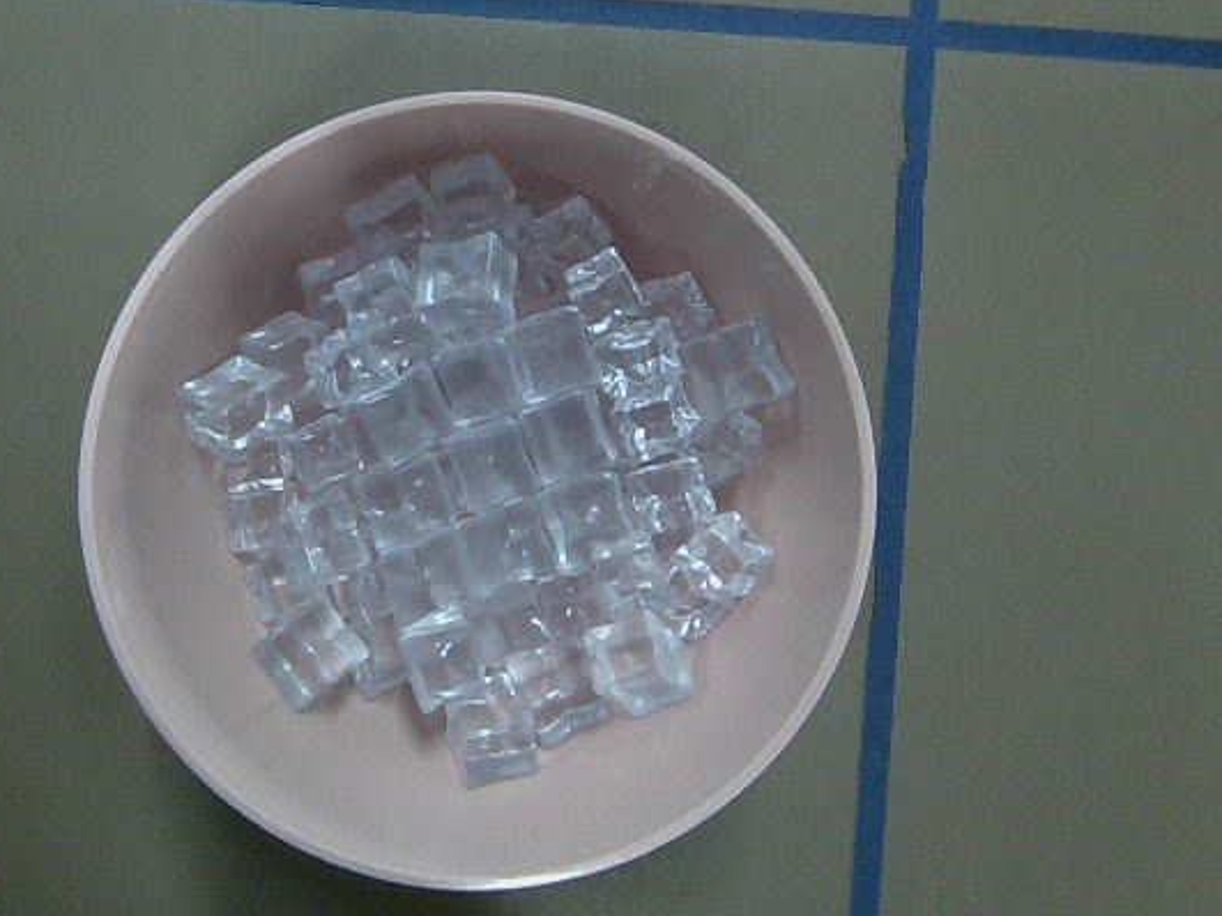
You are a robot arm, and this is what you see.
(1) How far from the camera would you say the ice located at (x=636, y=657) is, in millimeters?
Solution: The camera is separated from the ice located at (x=636, y=657) by 314 millimeters.
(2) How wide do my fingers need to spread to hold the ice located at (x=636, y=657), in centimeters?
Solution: A gripper closing on the ice located at (x=636, y=657) needs an opening of about 2.9 centimeters.
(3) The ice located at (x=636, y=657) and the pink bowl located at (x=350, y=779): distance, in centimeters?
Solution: A string stretched from the ice located at (x=636, y=657) to the pink bowl located at (x=350, y=779) would measure 8.9 centimeters.
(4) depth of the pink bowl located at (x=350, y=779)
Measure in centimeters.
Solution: The depth of the pink bowl located at (x=350, y=779) is 30.4 centimeters.
